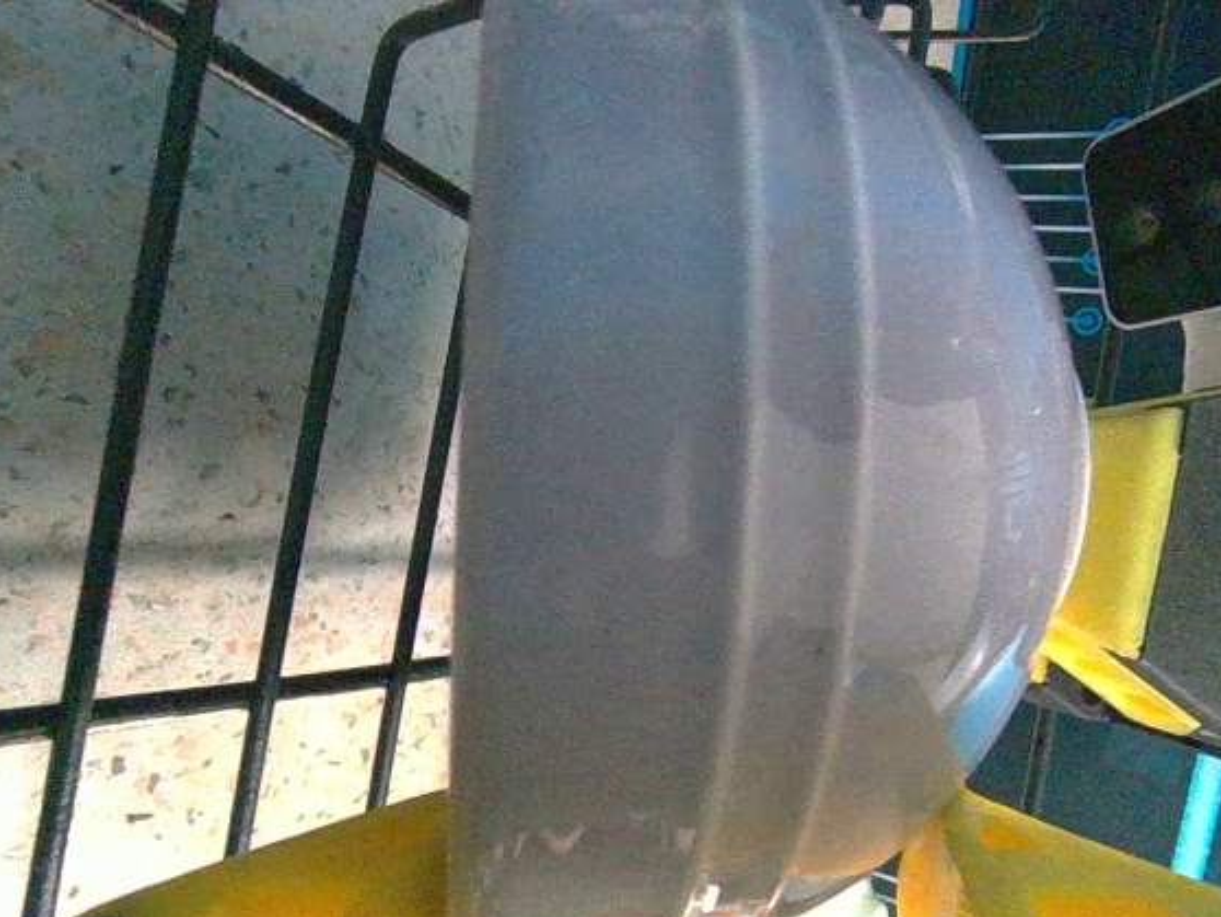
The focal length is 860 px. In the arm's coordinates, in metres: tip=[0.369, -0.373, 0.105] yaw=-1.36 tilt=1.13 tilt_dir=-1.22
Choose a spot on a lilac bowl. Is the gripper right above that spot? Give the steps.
Lilac bowl: at (745, 438)
Where the gripper would land: (172, 661)
Offset right in the picture ≈ -0.015 m, ignoring height (the point only appears right of the landing spot because of the viewpoint)
Offset up in the picture ≈ 0.049 m
Picture right, in the arm's axes = (cos(yaw), sin(yaw)) = (cos(-1.36), sin(-1.36)) = (0.209, -0.978)
Picture up, in the arm's axes = (-sin(yaw), cos(yaw)) = (0.978, 0.209)
Move = offset right × picture right + offset up × picture up = -0.015 × (0.209, -0.978) + 0.049 × (0.978, 0.209) = (0.045, 0.025) m
Goal = tip + move = (0.369, -0.373) + (0.045, 0.025) = (0.414, -0.348) m
Length of the move = √(0.045² + 0.025²) = 0.051 m
Lined up (within 0.02 m)? 0.051 ≥ 0.02, so no
